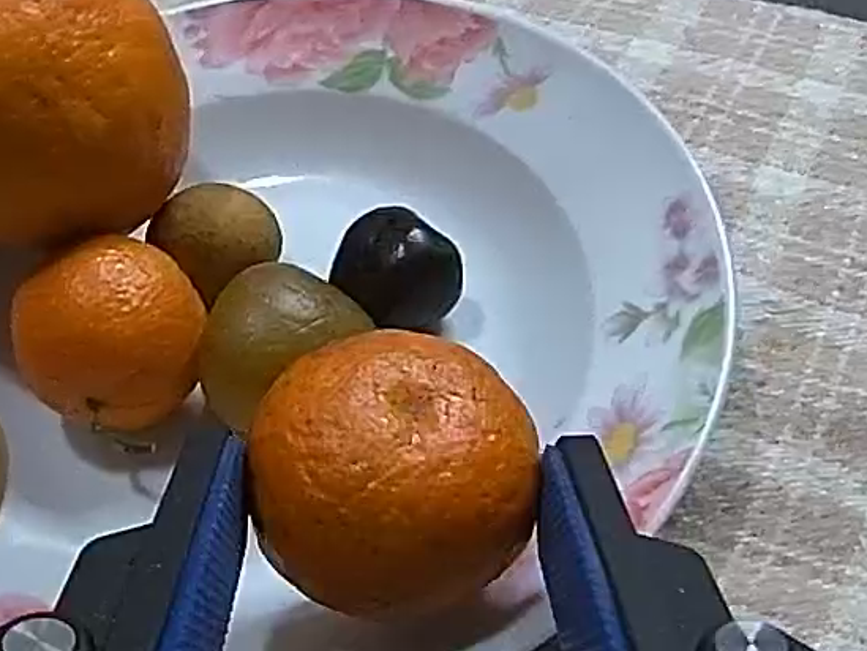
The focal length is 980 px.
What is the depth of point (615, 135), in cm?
19.6
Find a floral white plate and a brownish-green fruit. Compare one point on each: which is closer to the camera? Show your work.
Floral white plate: pixel (335, 101), depth ~ 23.1 cm
Brownish-green fruit: pixel (273, 316), depth ~ 16.7 cm
Compare the depths: 16.7 < 23.1
Answer: brownish-green fruit
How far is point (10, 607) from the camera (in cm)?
14.2
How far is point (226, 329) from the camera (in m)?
0.17
